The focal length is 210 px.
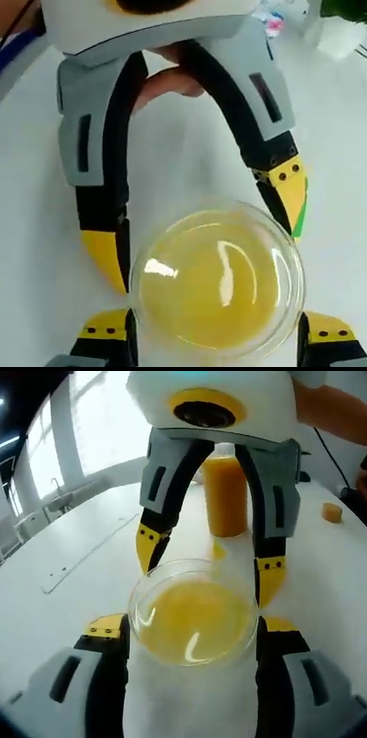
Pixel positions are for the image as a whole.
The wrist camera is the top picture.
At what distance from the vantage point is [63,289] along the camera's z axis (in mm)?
121

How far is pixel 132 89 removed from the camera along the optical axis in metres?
0.10

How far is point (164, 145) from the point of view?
17.8 cm

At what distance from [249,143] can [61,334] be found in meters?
0.18

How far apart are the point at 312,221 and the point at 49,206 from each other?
22.2 cm

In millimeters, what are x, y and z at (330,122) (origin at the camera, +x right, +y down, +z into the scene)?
(182, -86, 217)

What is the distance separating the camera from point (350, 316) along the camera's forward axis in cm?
11.4

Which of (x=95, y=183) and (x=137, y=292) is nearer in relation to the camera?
(x=95, y=183)

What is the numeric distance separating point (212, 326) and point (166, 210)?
8.5cm

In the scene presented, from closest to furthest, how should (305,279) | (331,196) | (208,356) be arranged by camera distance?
(208,356), (305,279), (331,196)

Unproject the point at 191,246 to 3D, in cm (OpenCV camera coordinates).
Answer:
(0.4, 4.2, 13.5)

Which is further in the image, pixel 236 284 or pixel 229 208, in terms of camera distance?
pixel 229 208

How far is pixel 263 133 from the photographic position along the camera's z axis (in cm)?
9.7

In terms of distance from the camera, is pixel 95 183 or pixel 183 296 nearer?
pixel 95 183

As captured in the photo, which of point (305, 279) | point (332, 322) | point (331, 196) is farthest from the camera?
point (331, 196)

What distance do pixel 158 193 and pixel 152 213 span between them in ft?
0.05

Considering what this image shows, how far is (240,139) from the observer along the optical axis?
108 millimetres

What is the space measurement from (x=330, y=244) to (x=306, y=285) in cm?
4.6

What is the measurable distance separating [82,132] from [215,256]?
108mm

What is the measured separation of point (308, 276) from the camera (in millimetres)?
133

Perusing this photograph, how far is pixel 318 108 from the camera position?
0.745 feet

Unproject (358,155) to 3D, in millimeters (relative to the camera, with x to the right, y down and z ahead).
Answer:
(216, -45, 199)

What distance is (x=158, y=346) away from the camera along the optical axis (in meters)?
0.11
